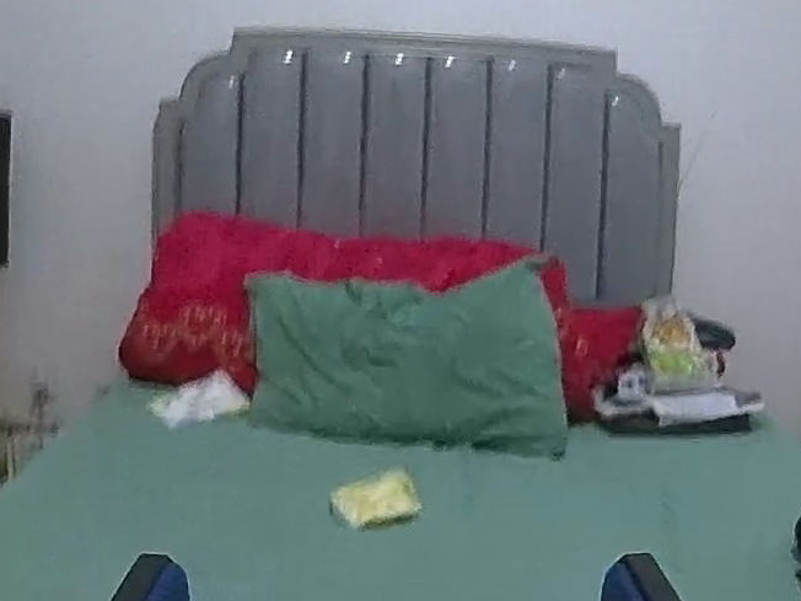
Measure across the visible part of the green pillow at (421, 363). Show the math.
True span ≈ 60.1 cm
Edges: (259, 370), (560, 358)
Apparent span = √((560 − 259)² + (370 − 358)²) = 301 px
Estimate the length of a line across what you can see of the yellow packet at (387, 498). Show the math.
True span ≈ 11.6 cm
Edges: (338, 515), (415, 489)
Apparent span = √((415 − 338)² + (515 − 489)²) = 81 px
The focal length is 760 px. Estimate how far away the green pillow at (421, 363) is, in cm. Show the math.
Distance = focal length × true span ÷ apparent span = 760 × 60.1 ÷ 301 = 151.7 cm
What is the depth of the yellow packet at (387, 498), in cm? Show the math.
Distance = focal length × true span ÷ apparent span = 760 × 11.6 ÷ 81 = 108.8 cm
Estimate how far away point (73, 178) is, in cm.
201.9
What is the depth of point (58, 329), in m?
2.108
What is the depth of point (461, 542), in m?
1.001
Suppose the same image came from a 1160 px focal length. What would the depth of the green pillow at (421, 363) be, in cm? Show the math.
Distance = focal length × true span ÷ apparent span = 1160 × 60.1 ÷ 301 = 231.6 cm
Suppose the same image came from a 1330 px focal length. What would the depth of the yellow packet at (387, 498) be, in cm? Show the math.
Distance = focal length × true span ÷ apparent span = 1330 × 11.6 ÷ 81 = 190.5 cm
